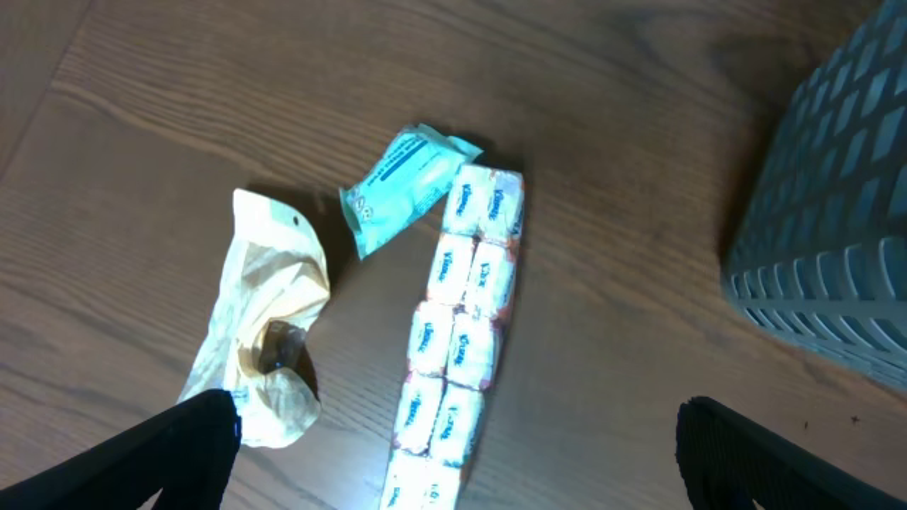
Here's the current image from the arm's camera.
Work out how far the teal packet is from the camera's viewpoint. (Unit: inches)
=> around 14.9 inches
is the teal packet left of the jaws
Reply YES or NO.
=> YES
